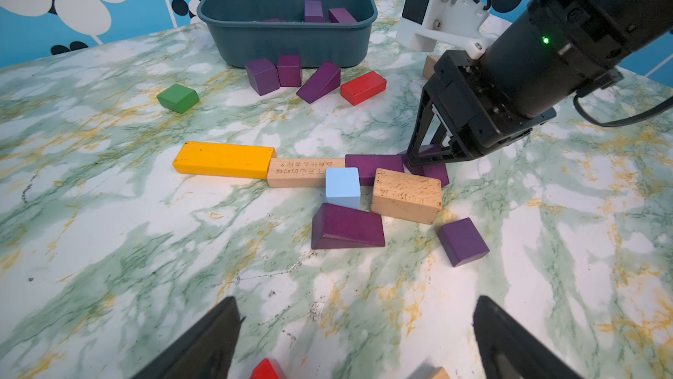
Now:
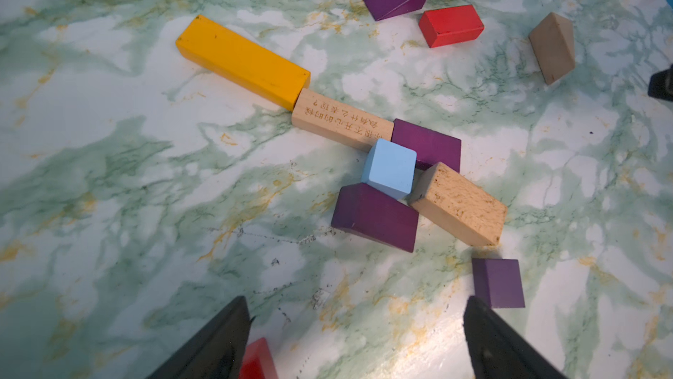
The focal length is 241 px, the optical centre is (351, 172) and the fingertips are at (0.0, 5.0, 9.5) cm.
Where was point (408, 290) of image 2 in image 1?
[391, 277]
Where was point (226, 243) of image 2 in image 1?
[227, 292]
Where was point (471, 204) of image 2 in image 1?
[410, 187]
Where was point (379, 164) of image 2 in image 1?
[331, 184]
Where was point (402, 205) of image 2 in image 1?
[364, 212]
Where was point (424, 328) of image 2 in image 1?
[415, 303]
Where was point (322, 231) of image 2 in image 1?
[305, 256]
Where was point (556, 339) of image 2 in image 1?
[536, 272]
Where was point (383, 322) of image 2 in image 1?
[378, 311]
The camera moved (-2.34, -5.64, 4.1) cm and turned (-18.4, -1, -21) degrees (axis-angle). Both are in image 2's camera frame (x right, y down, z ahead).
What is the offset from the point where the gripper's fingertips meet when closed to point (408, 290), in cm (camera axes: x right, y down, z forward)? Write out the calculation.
In image 1: (391, 277)
Lens distortion: small
Corrected for the turn = (391, 277) rotated by (18.4, 1, 21) degrees = (368, 203)
Parallax in y = 203 - 290 = -87 px
Pixels from centre = 203 - 172 = 31 px
Depth = (focal length * move down - pixels from centre * move ahead) / parallax = (241 * (-5.64) - 31 * 4.1) / (-87) = (-1359.24 - 127.1) / (-87) = -1486.34 / (-87) = 17.1 cm
Right of the camera: about 4.0 cm
Down from the camera: about 7.9 cm
From the fingertips = (right, down, depth) - fingertips = (4.0, 7.9, 17.1) - (0.0, 5.0, 9.5) = (4.0, 2.9, 7.6) cm
Between the fingers? no
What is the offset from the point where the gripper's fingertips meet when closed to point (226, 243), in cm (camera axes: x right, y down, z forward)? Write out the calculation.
In image 1: (227, 292)
Lens distortion: small
Corrected for the turn = (227, 292) rotated by (18.4, 1, 21) degrees = (222, 161)
Parallax in y = 161 - 243 = -82 px
Pixels from centre = 161 - 172 = -11 px
Depth = (focal length * move down - pixels from centre * move ahead) / parallax = (241 * (-5.64) - (-11) * 4.1) / (-82) = (-1359.24 - (-45.1)) / (-82) = -1314.14 / (-82) = 16.0 cm
Right of the camera: about -8.3 cm
Down from the camera: about 4.4 cm
From the fingertips = (right, down, depth) - fingertips = (-8.3, 4.4, 16.0) - (0.0, 5.0, 9.5) = (-8.3, -0.6, 6.5) cm
Between the fingers? no
